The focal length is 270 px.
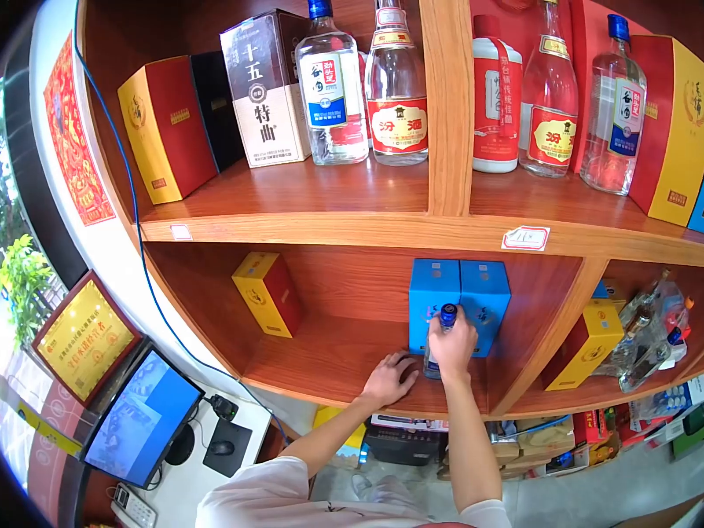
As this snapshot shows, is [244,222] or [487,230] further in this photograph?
[244,222]

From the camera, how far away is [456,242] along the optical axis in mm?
218

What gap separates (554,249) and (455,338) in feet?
0.918

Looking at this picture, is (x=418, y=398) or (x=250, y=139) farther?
(x=418, y=398)

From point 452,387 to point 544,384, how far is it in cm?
31.7

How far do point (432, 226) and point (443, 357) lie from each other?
1.004ft

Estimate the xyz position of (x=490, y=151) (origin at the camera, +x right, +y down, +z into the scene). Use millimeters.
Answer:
(144, -119, 244)

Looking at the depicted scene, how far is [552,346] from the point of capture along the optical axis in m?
0.275

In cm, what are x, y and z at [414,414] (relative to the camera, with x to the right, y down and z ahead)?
(13.6, 34.4, 53.8)

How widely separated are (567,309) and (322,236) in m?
0.278

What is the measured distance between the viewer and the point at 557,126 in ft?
0.659

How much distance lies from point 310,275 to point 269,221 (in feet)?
1.496

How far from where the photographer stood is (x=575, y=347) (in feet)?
1.215

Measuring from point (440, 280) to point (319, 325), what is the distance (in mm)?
403

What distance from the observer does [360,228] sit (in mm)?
236

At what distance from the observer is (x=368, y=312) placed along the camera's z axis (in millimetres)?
751

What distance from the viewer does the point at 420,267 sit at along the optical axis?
21.26 inches

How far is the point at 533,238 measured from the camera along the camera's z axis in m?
0.193

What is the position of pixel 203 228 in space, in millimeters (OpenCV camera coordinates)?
(-178, -42, 288)

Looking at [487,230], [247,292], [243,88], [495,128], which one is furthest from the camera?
[247,292]

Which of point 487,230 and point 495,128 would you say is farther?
point 495,128

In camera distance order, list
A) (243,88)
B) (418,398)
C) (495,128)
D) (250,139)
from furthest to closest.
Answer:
(418,398), (250,139), (243,88), (495,128)

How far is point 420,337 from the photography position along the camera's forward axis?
582mm
